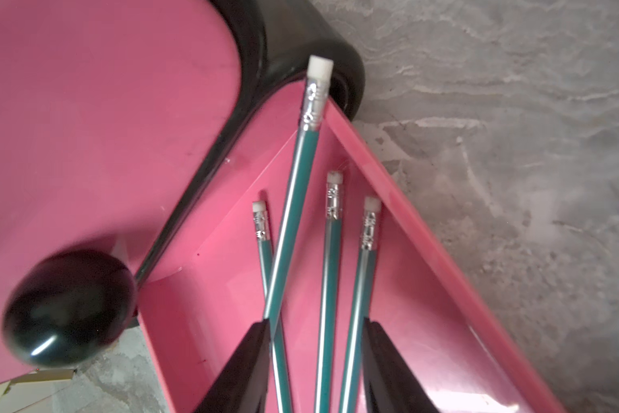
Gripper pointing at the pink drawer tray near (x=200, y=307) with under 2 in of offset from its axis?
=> No
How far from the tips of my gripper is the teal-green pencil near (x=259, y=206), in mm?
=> Looks like 67 mm.
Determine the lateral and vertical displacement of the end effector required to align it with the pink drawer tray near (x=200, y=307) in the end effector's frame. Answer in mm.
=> Move the gripper 76 mm left and 55 mm down.
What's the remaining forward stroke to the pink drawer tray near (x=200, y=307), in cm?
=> The pink drawer tray near (x=200, y=307): 5.7 cm.
